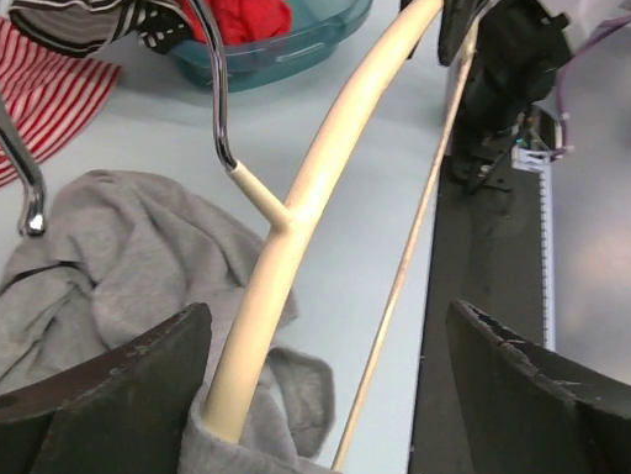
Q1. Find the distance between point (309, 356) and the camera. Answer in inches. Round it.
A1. Roughly 16 in from the viewpoint.

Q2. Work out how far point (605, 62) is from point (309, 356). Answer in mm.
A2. It comes to 581 mm.

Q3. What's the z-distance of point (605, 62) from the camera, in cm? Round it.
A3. I'd say 65 cm.

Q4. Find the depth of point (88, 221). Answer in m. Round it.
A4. 0.38 m.

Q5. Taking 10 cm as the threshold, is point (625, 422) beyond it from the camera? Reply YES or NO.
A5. NO

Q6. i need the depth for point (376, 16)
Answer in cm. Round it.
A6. The camera is 63 cm from point (376, 16).

